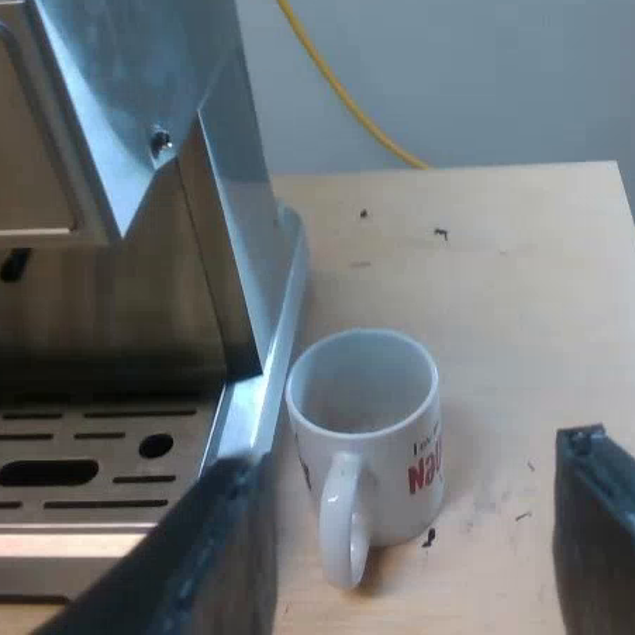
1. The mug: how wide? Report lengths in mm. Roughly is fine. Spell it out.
Seventy-six millimetres.
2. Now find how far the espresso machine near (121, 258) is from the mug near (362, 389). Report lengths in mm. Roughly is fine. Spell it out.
One hundred fifty-three millimetres.
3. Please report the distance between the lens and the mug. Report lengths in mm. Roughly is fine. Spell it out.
Five hundred millimetres.
